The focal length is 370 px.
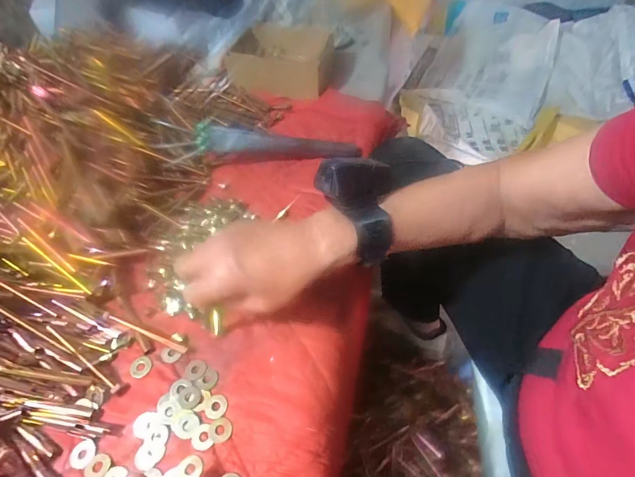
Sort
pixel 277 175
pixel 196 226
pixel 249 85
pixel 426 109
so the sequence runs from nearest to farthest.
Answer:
pixel 196 226 → pixel 277 175 → pixel 249 85 → pixel 426 109

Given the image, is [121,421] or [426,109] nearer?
[121,421]

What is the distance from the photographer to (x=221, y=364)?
0.38 m

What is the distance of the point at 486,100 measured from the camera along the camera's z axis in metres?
1.30

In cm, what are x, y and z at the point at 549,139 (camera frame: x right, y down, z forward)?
(78.6, -33.5, 123.5)

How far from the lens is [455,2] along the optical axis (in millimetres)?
1292

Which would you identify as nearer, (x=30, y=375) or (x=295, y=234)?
(x=295, y=234)

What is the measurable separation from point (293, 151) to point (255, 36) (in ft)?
1.09

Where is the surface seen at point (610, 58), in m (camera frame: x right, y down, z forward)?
(1.032, -0.633, 1.287)

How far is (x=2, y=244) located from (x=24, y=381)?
0.595 ft

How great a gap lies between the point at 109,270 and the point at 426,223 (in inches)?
14.80

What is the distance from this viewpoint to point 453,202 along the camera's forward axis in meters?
0.33

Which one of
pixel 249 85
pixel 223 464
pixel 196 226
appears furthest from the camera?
pixel 249 85

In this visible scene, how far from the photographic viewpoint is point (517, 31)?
1.30 meters

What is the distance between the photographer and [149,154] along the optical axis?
20.97 inches

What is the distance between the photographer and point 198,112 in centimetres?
58.0

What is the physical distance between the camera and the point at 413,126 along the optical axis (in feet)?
3.82

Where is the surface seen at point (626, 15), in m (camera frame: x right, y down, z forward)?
(1.083, -0.782, 1.279)

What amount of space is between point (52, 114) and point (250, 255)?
45.5cm

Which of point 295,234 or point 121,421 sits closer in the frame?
point 295,234

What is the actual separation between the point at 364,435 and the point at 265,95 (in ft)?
2.05

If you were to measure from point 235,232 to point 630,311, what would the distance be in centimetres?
29.0

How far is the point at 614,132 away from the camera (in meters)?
0.26
